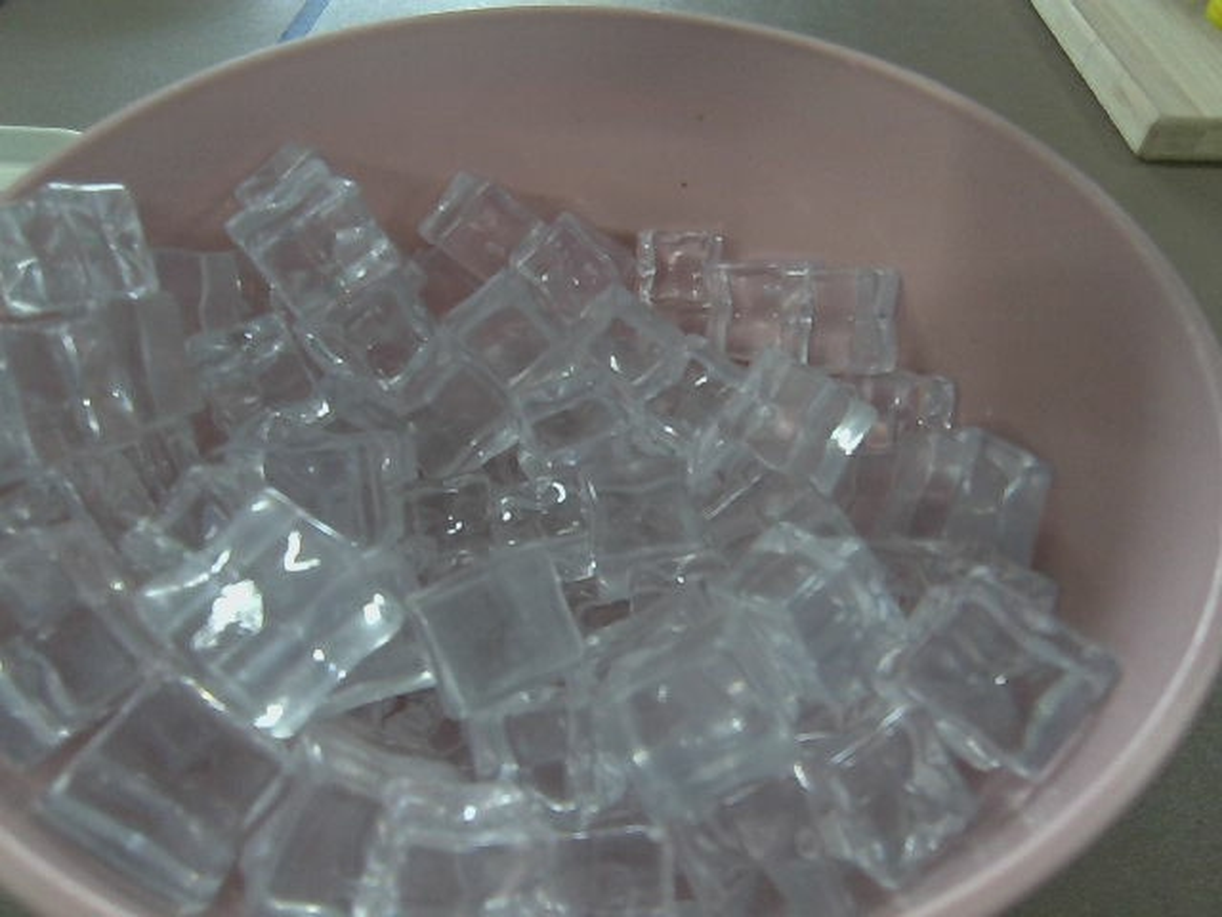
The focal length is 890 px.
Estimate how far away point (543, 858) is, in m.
0.104
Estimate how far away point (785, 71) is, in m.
0.194
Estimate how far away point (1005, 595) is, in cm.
11.8
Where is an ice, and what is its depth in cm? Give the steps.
Position in the image: (163, 793)
Opposite edges: (97, 733), (237, 843)
Size in pixels = sqrt((237 - 97)^2 + (843 - 733)^2) = 178 px
True size ≈ 2.1 cm
Distance from the camera = focal length * true size / size in pixels = 890 * 2.1 / 178 = 10.5 cm
